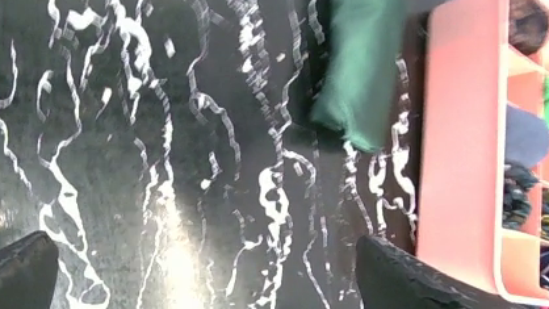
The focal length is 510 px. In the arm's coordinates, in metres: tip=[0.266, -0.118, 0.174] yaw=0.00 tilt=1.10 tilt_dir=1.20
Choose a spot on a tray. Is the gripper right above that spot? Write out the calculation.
Tray: at (457, 146)
Spot straight below the gripper: (33, 237)
Offset right in the image ≈ 0.368 m
Offset up in the image ≈ 0.087 m
Image right, in the arm's axes = (cos(yaw), sin(yaw)) = (cos(0.00), sin(0.00)) = (1.000, 0.000)
Image up, in the arm's axes = (-sin(yaw), cos(yaw)) = (0.000, 1.000)
Move = offset right × image right + offset up × image up = 0.368 × (1.000, 0.000) + 0.087 × (0.000, 1.000) = (0.368, 0.087) m
Goal = tip + move = (0.266, -0.118) + (0.368, 0.087) = (0.634, -0.031) m
Length of the move = √(0.368² + 0.087²) = 0.378 m
Lined up (within 0.02 m)? 0.378 ≥ 0.02, so no
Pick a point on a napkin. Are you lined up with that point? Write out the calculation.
Napkin: at (368, 1)
Spot straight below the gripper: (33, 237)
Offset right in the image ≈ 0.250 m
Offset up in the image ≈ 0.196 m
Image right, in the arm's axes = (cos(yaw), sin(yaw)) = (cos(0.00), sin(0.00)) = (1.000, 0.000)
Image up, in the arm's axes = (-sin(yaw), cos(yaw)) = (0.000, 1.000)
Move = offset right × image right + offset up × image up = 0.250 × (1.000, 0.000) + 0.196 × (0.000, 1.000) = (0.250, 0.196) m
Goal = tip + move = (0.266, -0.118) + (0.250, 0.196) = (0.516, 0.078) m
Length of the move = √(0.250² + 0.196²) = 0.318 m
Lined up (within 0.02 m)? 0.318 ≥ 0.02, so no
